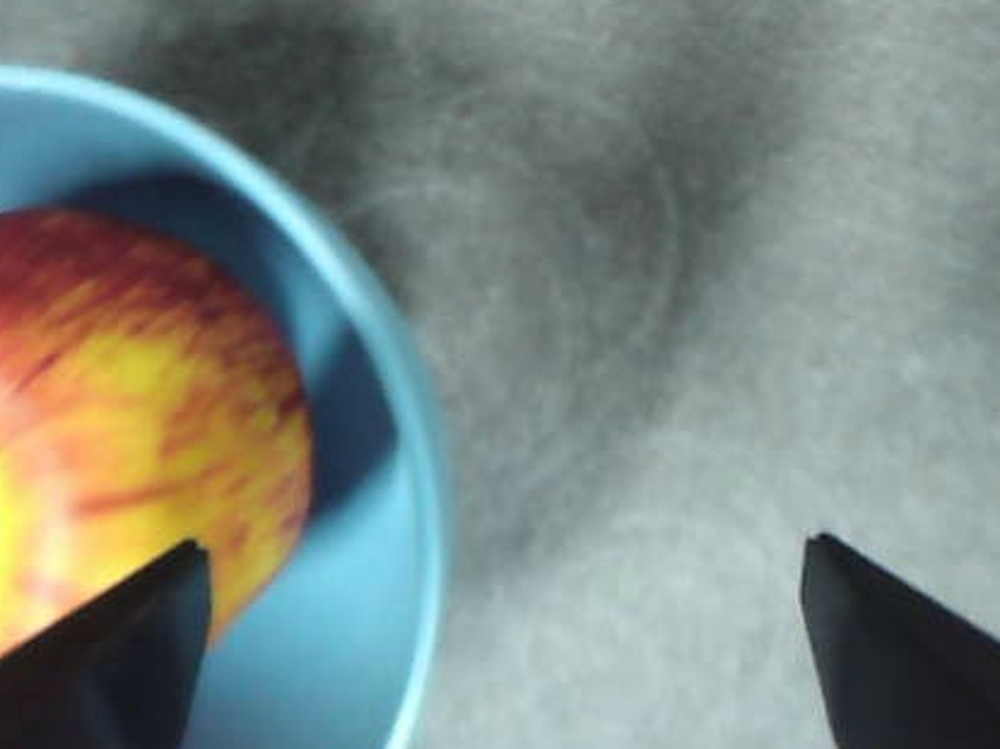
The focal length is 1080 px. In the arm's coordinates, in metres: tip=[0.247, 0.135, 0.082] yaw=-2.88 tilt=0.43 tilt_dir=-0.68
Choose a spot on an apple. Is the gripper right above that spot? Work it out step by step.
Apple: pixel (20, 400)
Where the gripper would land: (601, 480)
Offset right in the picture ≈ -0.060 m
Offset up in the picture ≈ 0.018 m
Picture right, in the arm's axes = (cos(yaw), sin(yaw)) = (cos(-2.88), sin(-2.88)) = (-0.966, -0.259)
Picture up, in the arm's axes = (-sin(yaw), cos(yaw)) = (0.259, -0.966)
Move = offset right × picture right + offset up × picture up = -0.060 × (-0.966, -0.259) + 0.018 × (0.259, -0.966) = (0.063, -0.002) m
Target = tip + move = (0.247, 0.135) + (0.063, -0.002) = (0.310, 0.133) m
Length of the move = √(0.063² + (-0.002)²) = 0.063 m
Lined up (within 0.02 m)? 0.063 ≥ 0.02, so no
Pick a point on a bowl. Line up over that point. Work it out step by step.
Bowl: pixel (309, 687)
Where the gripper would land: (601, 480)
Offset right in the picture ≈ -0.042 m
Offset up in the picture ≈ -0.030 m
Picture right, in the arm's axes = (cos(yaw), sin(yaw)) = (cos(-2.88), sin(-2.88)) = (-0.966, -0.259)
Picture up, in the arm's axes = (-sin(yaw), cos(yaw)) = (0.259, -0.966)
Move = offset right × picture right + offset up × picture up = -0.042 × (-0.966, -0.259) + (-0.030) × (0.259, -0.966) = (0.033, 0.040) m
Target = tip + move = (0.247, 0.135) + (0.033, 0.040) = (0.280, 0.175) m
Length of the move = √(0.033² + 0.040²) = 0.052 m
Lined up to begin with (within 0.02 m)? 0.052 ≥ 0.02, so no
